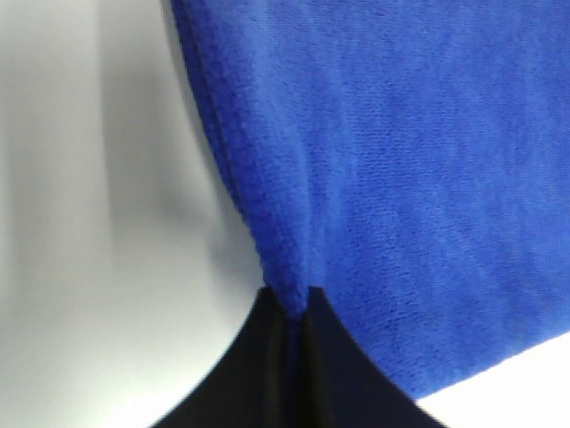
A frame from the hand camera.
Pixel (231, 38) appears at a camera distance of 5.3in.
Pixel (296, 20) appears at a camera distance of 5.9in.
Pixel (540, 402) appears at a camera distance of 9.0in.
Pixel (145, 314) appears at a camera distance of 5.6in.
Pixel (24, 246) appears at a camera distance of 5.0in.
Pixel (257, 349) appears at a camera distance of 3.5in.
